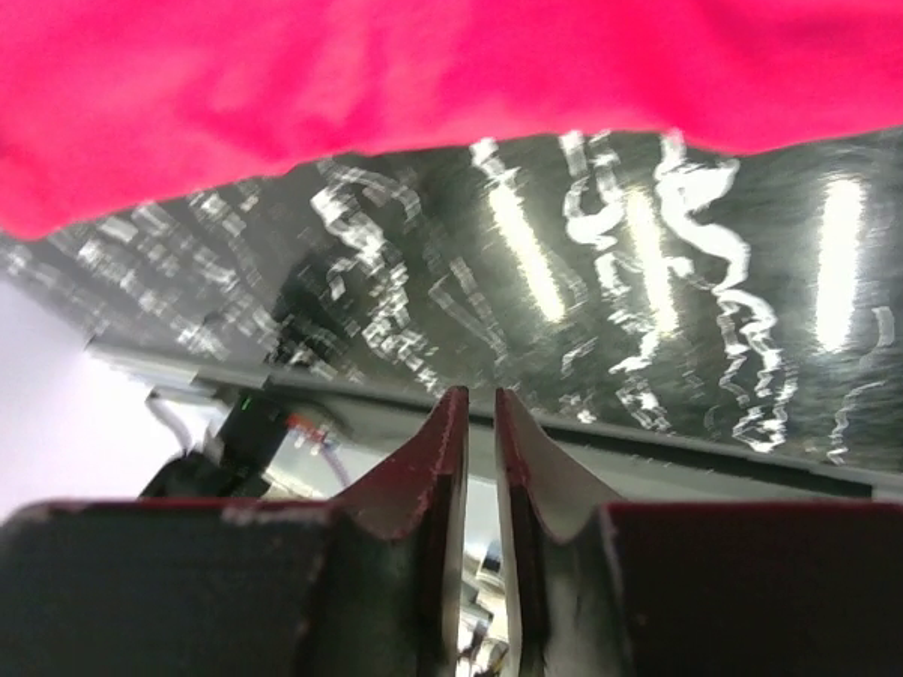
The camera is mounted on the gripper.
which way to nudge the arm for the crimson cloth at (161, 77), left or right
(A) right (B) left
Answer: (B)
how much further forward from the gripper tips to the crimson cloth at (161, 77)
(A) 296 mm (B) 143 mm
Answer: (B)
